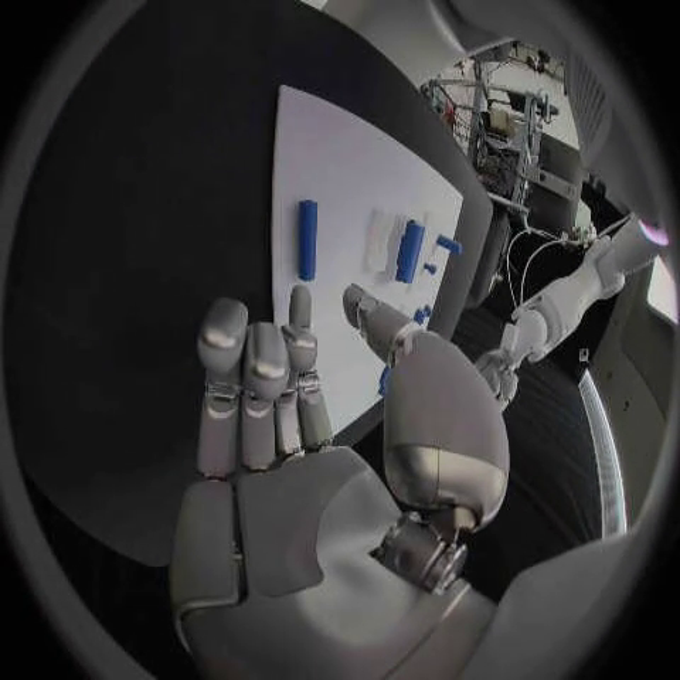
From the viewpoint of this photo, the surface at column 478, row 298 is 114.3 cm away.
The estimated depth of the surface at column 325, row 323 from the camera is 21.0 cm.
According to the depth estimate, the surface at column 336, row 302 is 20.7 cm from the camera.
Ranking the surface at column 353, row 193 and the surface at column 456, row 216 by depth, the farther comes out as the surface at column 456, row 216.
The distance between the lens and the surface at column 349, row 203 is 16.1 cm.
